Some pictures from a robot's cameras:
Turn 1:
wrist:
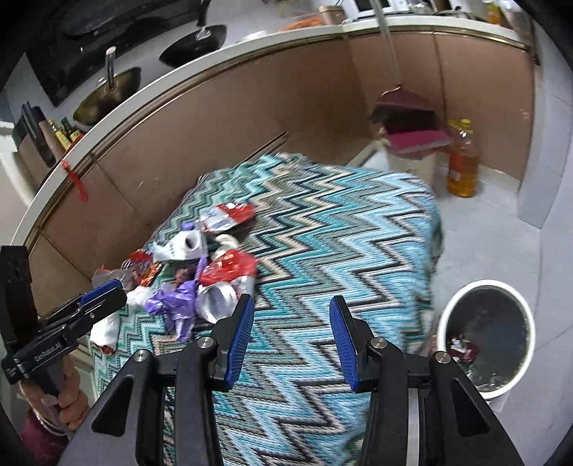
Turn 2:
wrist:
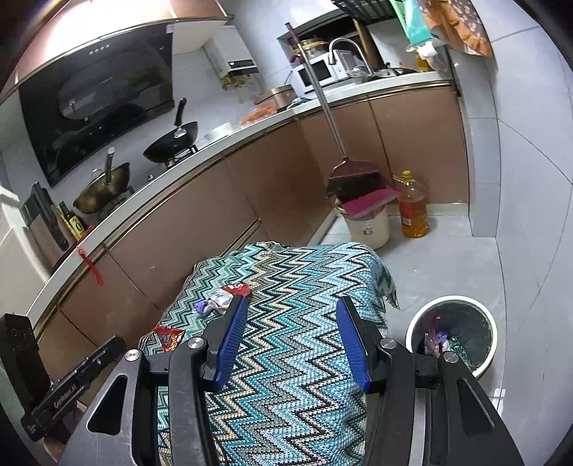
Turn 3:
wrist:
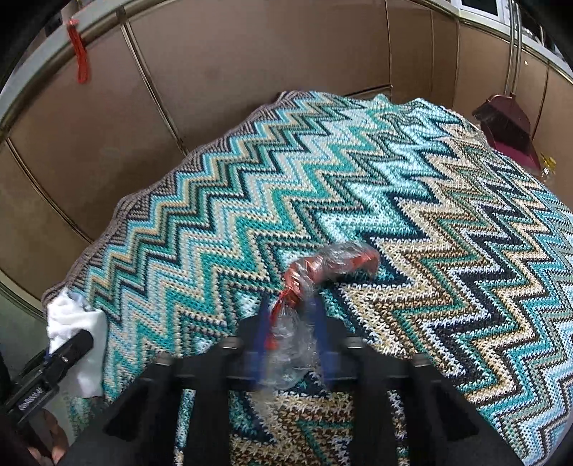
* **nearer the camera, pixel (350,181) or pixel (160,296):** pixel (160,296)
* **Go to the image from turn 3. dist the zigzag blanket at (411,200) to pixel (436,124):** 152 mm
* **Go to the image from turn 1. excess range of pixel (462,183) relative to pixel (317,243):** 448 mm
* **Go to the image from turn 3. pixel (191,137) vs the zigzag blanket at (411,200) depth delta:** 156 mm
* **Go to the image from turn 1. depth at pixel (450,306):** 335 mm
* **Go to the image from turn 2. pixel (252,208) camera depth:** 950 mm
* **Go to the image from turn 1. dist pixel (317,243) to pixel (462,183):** 889 mm
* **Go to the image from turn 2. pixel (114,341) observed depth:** 155 mm
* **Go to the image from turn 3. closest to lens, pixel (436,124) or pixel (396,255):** pixel (396,255)
